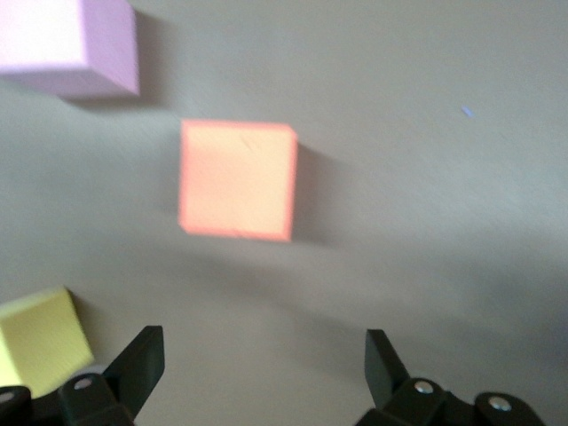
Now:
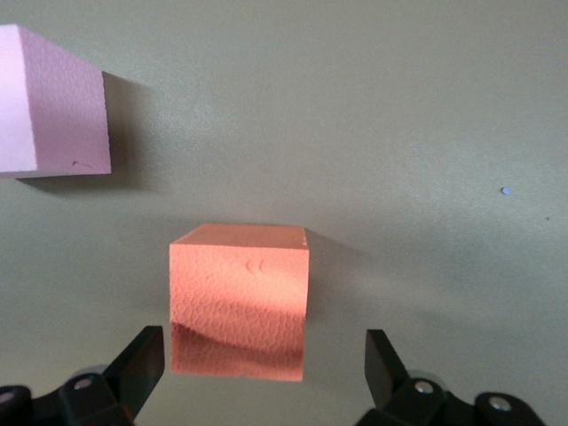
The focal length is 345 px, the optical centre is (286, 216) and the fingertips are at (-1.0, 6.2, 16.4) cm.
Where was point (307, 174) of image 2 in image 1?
[301, 94]
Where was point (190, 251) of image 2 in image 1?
[201, 131]
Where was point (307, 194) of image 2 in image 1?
[300, 110]
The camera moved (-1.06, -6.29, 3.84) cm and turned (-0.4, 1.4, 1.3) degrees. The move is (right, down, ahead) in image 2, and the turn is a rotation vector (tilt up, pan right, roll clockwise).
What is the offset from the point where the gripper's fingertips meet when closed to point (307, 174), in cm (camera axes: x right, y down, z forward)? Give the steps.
Match in image 1: (301, 94)
Lens distortion: small
Corrected for the turn = (301, 94) rotated by (0.4, -1.4, -1.3) degrees = (290, 91)
Disparity in y = 91 − 174 = -83 px
Pixels from centre = 91 − 216 = -125 px
Depth = (focal length × move down − pixels from centre × move ahead) / disparity = (345 × (-6.29) − (-125) × 3.84) / (-83) = (-2170.05 − (-480)) / (-83) = -1690.05 / (-83) = 20.4 cm
Right of the camera = (x − centre x) × depth / focal length = (307 − 286) × 20.4 / 345 = 1.2 cm
Down from the camera = (y − centre y) × depth / focal length = (174 − 216) × 20.4 / 345 = -2.5 cm
Offset = (right, down, depth) − fingertips = (1.2, -2.5, 20.4) − (-1.0, 6.2, 16.4) = (2.2, -8.7, 4.0) cm
Between the fingers? no
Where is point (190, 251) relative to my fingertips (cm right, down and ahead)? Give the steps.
Match in image 1: (201, 131)
Lens distortion: small
Corrected for the turn = (201, 131) rotated by (0.4, -1.4, -1.3) degrees = (190, 130)
Disparity in y = 130 − 251 = -121 px
Pixels from centre = 130 − 216 = -86 px
Depth = (focal length × move down − pixels from centre × move ahead) / disparity = (345 × (-6.29) − (-86) × 3.84) / (-121) = (-2170.05 − (-330.24)) / (-121) = -1839.81 / (-121) = 15.2 cm
Right of the camera = (x − centre x) × depth / focal length = (190 − 286) × 15.2 / 345 = -4.2 cm
Down from the camera = (y − centre y) × depth / focal length = (251 − 216) × 15.2 / 345 = 1.5 cm
Offset = (right, down, depth) − fingertips = (-4.2, 1.5, 15.2) − (-1.0, 6.2, 16.4) = (-3.2, -4.7, -1.2) cm
Between the fingers? no
